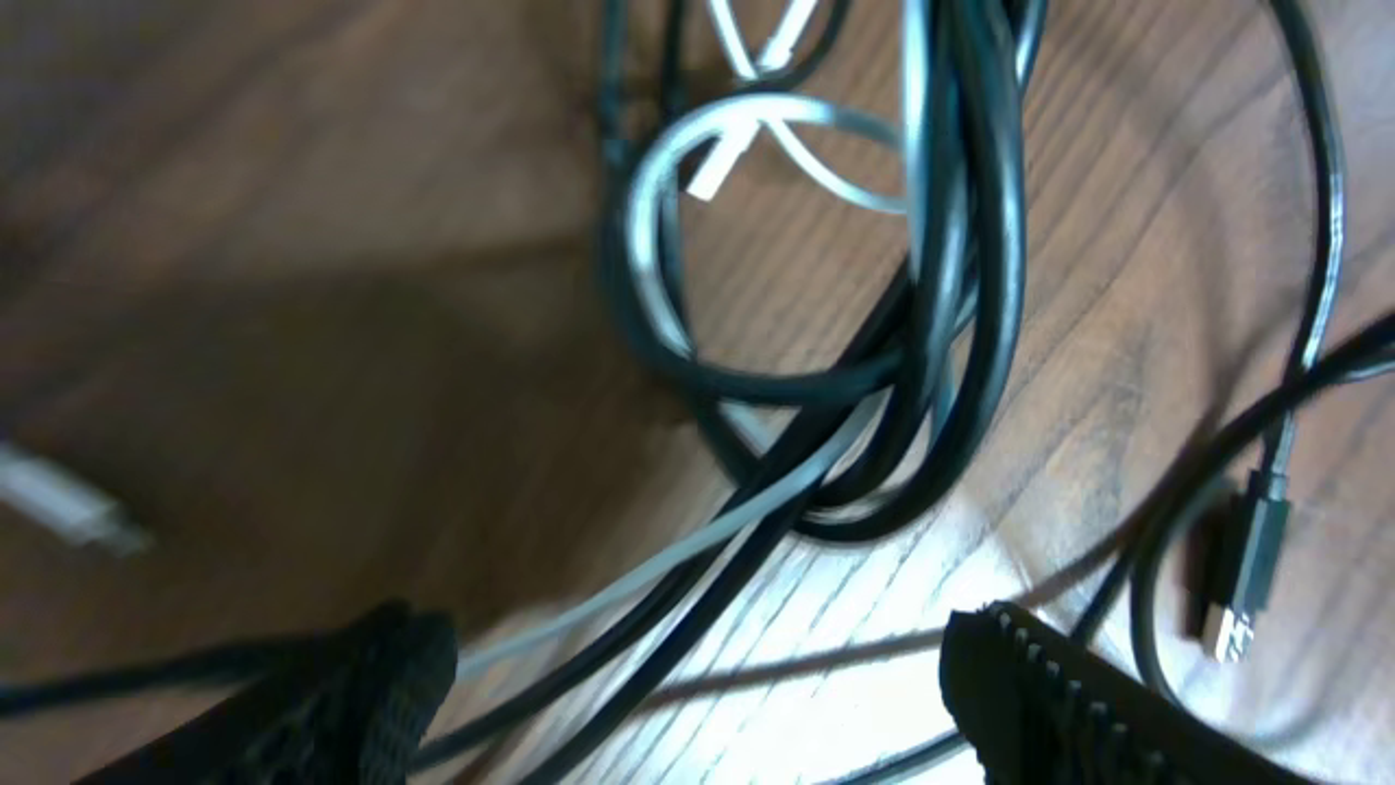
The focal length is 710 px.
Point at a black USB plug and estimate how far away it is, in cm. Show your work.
Location: (1252, 535)
Edge pixels: (1218, 658), (1268, 471)
Apparent size = √((1268 - 1218)² + (658 - 471)²) = 194 px
Physical size ≈ 4.7 cm
Distance from the camera = focal length × physical size / apparent size = 710 × 4.7 / 194 = 17.2 cm
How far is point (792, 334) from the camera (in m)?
0.160
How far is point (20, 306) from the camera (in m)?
0.137
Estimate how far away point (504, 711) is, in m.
0.148
